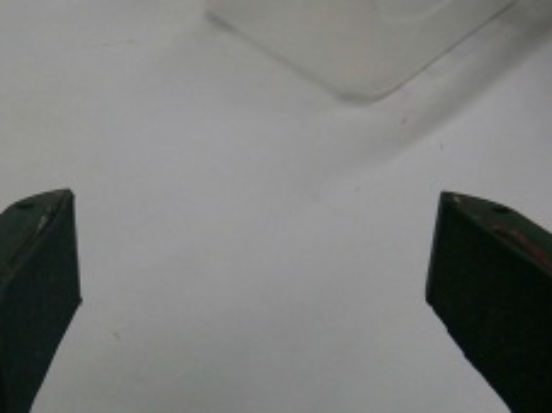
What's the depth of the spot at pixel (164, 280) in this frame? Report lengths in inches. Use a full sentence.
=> In this image, the depth of the spot at pixel (164, 280) is roughly 7.8 in.
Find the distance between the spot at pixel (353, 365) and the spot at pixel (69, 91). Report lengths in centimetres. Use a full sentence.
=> Going straight from the spot at pixel (353, 365) to the spot at pixel (69, 91) covers 19.0 cm.
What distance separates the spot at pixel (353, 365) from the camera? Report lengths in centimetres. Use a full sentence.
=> Along the camera's viewing axis, the spot at pixel (353, 365) is 18.5 cm out.
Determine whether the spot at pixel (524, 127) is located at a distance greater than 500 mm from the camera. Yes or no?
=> No
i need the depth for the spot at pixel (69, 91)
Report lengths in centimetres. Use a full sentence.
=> Looking through the camera, the spot at pixel (69, 91) is about 26.1 cm away.
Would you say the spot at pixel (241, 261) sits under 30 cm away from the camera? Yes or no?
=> Yes
